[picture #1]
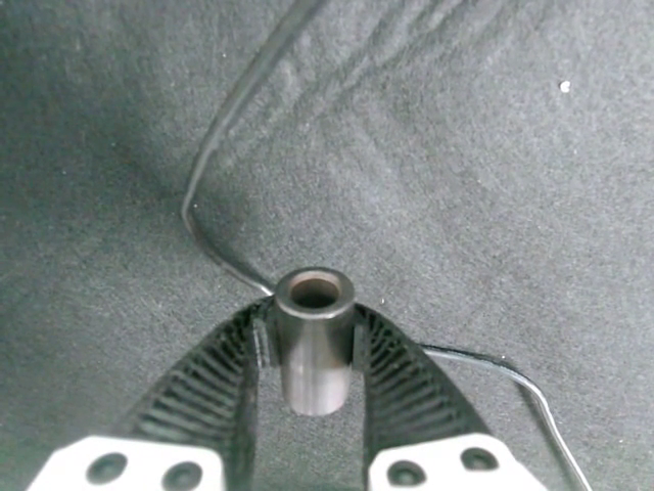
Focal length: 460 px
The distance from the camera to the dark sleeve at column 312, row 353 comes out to one hundred seventeen millimetres.
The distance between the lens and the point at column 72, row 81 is one hundred thirty-nine millimetres.
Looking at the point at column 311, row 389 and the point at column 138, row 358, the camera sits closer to the point at column 311, row 389.
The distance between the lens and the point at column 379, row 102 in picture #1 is one hundred forty-one millimetres.
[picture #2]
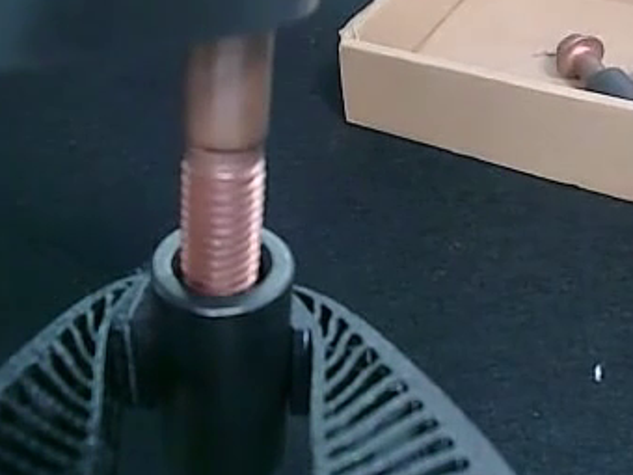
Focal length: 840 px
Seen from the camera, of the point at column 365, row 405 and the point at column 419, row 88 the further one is the point at column 419, row 88.
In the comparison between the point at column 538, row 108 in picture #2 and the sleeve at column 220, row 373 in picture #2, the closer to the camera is the sleeve at column 220, row 373 in picture #2.
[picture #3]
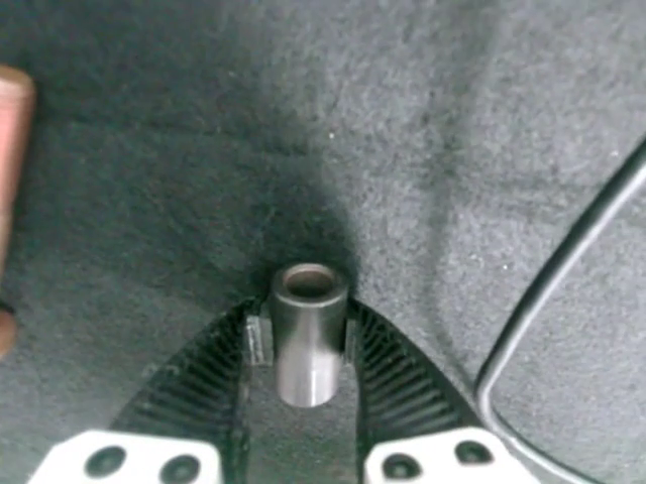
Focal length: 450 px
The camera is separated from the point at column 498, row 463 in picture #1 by seventy-five millimetres.
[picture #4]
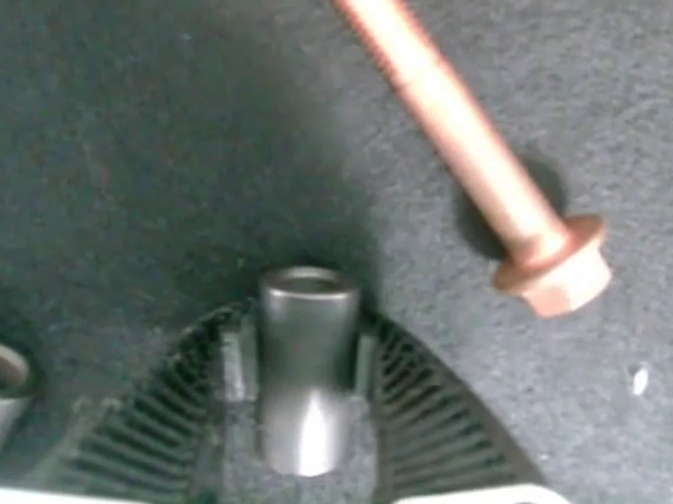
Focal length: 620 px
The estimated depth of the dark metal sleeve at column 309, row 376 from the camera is one hundred fifteen millimetres.
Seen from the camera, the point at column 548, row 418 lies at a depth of one hundred thirty-two millimetres.
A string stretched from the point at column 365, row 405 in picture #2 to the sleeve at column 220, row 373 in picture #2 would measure twenty millimetres.
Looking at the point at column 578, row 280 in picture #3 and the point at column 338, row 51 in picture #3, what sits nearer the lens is the point at column 338, row 51 in picture #3.
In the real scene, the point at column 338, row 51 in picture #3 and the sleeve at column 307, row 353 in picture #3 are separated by seventy-eight millimetres, point to point.
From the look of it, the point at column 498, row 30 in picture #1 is one hundred thirty millimetres from the camera.
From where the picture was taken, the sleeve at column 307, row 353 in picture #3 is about one hundred twenty-three millimetres away.
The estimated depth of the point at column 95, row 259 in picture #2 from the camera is three hundred nine millimetres.
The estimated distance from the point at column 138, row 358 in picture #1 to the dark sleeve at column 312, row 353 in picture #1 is one hundred eleven millimetres.
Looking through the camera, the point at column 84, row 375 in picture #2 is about one hundred six millimetres away.
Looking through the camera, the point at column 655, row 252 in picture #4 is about one hundred nineteen millimetres away.
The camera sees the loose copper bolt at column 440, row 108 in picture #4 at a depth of one hundred six millimetres.
